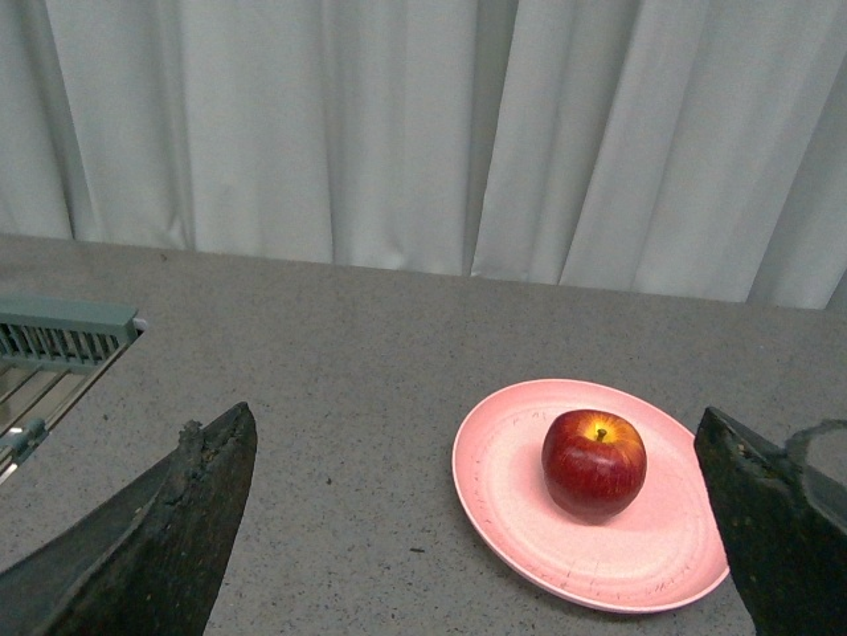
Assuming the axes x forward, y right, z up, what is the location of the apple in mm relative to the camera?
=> (387, 124, -92)
